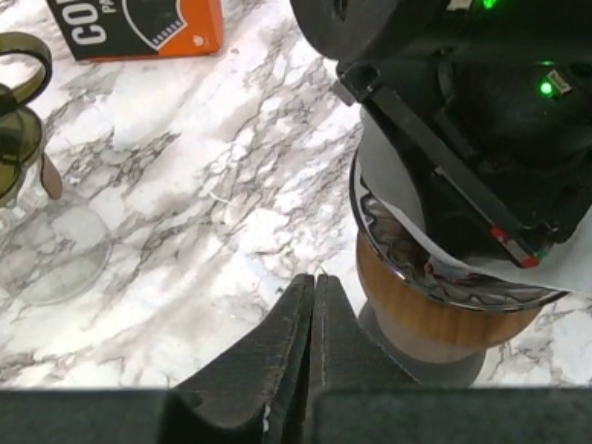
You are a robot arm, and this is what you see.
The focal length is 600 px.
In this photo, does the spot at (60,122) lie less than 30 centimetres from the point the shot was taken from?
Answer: no
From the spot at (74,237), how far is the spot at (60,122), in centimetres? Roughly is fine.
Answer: The distance separating the spot at (74,237) and the spot at (60,122) is roughly 12 centimetres.
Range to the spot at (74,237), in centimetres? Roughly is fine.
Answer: From the lens, the spot at (74,237) is about 47 centimetres away.
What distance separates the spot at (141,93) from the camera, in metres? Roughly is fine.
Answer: The camera is separated from the spot at (141,93) by 0.54 metres.
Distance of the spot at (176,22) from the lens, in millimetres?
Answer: In this image, the depth of the spot at (176,22) is roughly 526 millimetres.
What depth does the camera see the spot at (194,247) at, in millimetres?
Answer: The spot at (194,247) sits 463 millimetres from the camera.
